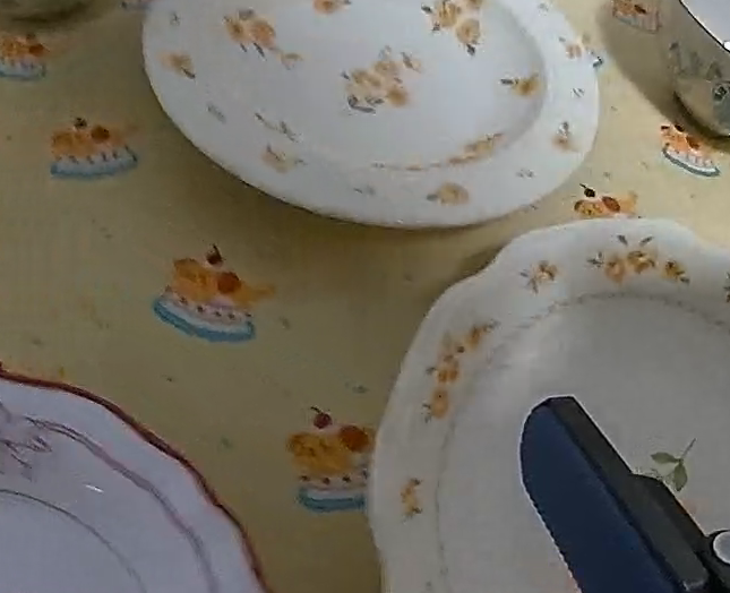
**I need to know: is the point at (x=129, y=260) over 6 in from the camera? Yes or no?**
Yes.

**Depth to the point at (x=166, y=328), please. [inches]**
9.5 in.

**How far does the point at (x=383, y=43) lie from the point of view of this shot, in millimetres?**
330 mm.

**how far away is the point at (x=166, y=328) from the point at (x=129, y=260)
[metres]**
0.033 m.

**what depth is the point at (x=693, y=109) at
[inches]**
12.9 in.

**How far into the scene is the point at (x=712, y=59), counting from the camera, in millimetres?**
287 mm.

